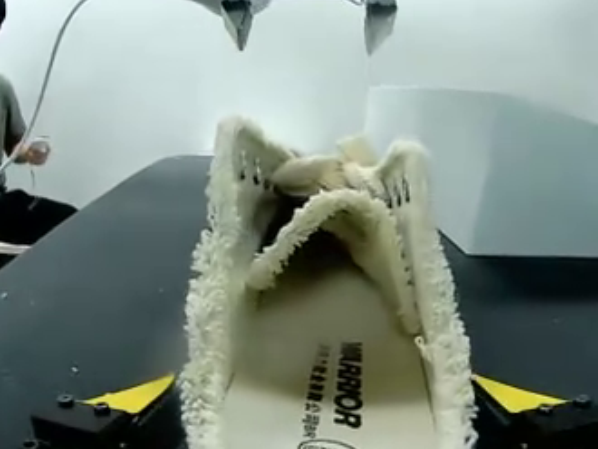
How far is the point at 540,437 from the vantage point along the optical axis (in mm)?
57

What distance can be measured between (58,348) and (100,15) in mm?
1669

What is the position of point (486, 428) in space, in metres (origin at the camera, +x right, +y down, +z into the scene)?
(0.047, 0.052, 0.079)

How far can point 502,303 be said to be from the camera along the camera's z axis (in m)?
0.23

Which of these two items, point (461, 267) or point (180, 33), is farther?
point (180, 33)

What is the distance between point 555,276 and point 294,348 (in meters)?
0.27

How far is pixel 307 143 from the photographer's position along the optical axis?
152.8 centimetres

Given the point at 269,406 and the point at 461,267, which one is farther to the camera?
the point at 461,267

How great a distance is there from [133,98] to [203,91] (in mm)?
316

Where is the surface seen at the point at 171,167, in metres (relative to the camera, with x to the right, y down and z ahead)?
(-0.199, -0.090, 0.568)

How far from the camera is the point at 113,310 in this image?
19.1 centimetres

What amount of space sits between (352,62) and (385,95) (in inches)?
38.69

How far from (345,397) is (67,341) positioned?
146mm

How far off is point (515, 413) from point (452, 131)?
312 millimetres

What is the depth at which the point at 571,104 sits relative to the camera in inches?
53.36

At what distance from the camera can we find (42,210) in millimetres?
1142

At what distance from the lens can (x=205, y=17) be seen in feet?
4.38

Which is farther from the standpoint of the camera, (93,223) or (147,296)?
(93,223)

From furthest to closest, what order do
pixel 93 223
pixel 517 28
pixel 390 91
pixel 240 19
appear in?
1. pixel 517 28
2. pixel 390 91
3. pixel 93 223
4. pixel 240 19

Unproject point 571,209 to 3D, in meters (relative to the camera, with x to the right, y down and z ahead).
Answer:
(0.259, -0.019, 0.298)

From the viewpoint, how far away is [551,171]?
0.925ft

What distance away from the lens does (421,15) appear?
1.31 meters

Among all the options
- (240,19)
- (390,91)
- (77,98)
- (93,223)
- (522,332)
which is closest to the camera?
(522,332)
